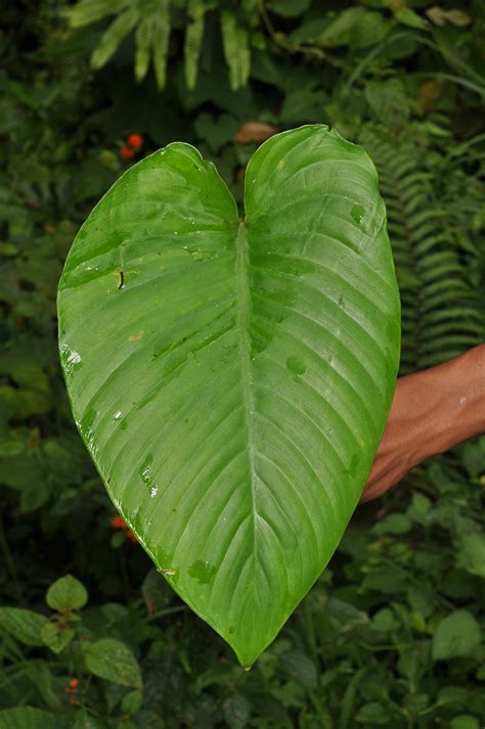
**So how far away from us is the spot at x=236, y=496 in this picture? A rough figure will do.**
Roughly 114 cm

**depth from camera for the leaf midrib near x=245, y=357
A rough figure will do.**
Roughly 117 cm

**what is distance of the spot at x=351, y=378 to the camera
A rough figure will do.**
Roughly 116 cm

